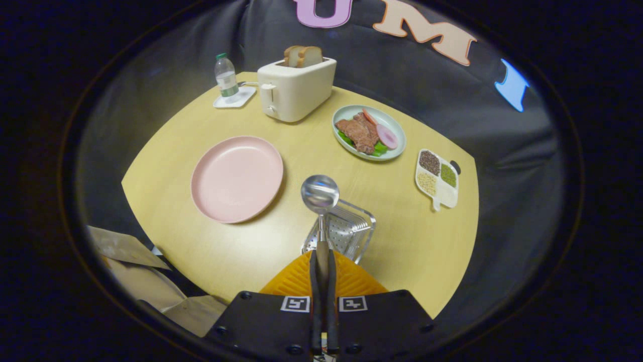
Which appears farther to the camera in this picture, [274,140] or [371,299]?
[274,140]

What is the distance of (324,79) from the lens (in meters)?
0.355

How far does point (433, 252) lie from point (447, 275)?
0.376ft

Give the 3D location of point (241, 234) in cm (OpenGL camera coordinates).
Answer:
(-16.5, -10.6, -28.4)

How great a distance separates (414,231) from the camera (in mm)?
327

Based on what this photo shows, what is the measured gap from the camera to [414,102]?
0.518 meters

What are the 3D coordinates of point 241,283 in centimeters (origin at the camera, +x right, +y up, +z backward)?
(-16.7, -22.1, -24.2)

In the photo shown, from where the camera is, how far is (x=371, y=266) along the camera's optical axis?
0.287 m

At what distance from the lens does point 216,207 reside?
0.937 feet

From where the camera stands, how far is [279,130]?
395mm

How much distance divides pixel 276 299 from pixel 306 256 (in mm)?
64

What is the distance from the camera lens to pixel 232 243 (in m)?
0.274

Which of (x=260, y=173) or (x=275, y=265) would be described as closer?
(x=275, y=265)

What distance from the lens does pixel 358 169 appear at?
375 millimetres

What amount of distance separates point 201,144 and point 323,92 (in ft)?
1.282

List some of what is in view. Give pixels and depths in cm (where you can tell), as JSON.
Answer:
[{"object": "small white coaster", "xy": [235, 98], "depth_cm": 41.9}, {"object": "pink plate", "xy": [236, 178], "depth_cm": 32.0}, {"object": "wire holder", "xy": [346, 232]}, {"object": "small divided tray", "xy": [436, 178], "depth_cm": 37.0}, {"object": "spoon", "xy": [320, 193]}, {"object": "pale green dish", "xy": [369, 132], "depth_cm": 36.8}]

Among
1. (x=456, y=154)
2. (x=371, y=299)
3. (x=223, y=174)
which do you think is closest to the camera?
(x=371, y=299)

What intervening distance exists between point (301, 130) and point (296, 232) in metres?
0.287
